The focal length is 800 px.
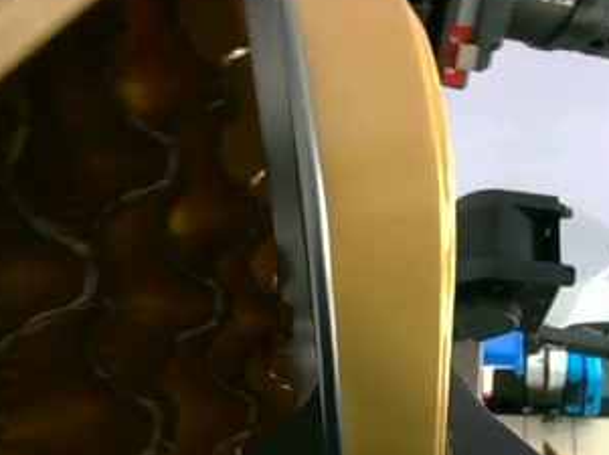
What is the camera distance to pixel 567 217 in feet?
1.570

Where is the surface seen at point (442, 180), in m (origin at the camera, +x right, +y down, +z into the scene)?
(0.012, -0.004, 0.071)

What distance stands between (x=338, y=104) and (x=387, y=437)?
32 millimetres

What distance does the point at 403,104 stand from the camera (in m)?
0.071

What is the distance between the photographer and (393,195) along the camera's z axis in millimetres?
70

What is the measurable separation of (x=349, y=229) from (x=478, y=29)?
22.0 cm

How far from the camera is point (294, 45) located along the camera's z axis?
7.4 centimetres

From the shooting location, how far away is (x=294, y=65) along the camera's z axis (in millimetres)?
73

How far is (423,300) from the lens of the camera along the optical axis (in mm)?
72

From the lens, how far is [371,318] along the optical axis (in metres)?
0.072

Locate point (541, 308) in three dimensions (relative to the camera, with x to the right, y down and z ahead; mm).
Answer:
(143, 49, 465)

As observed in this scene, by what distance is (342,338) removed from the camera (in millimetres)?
72

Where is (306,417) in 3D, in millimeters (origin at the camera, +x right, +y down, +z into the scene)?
(0, 25, 105)

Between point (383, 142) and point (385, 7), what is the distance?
0.015m

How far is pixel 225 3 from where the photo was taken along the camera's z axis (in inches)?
8.04

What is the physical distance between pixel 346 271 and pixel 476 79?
0.725m
